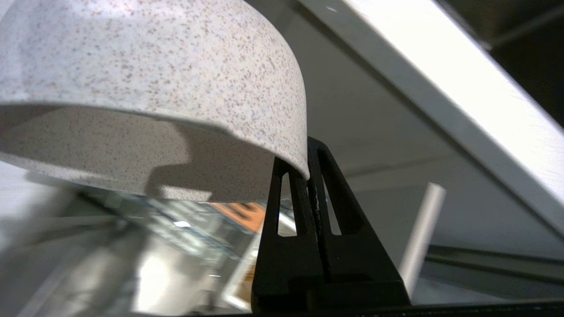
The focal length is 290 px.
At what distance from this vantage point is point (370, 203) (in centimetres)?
46.6

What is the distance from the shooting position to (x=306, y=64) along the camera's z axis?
0.43m

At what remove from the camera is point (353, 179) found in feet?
2.13

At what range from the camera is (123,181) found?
0.18m

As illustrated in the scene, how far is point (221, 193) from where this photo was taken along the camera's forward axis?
0.19 meters

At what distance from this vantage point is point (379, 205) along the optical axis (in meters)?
0.45
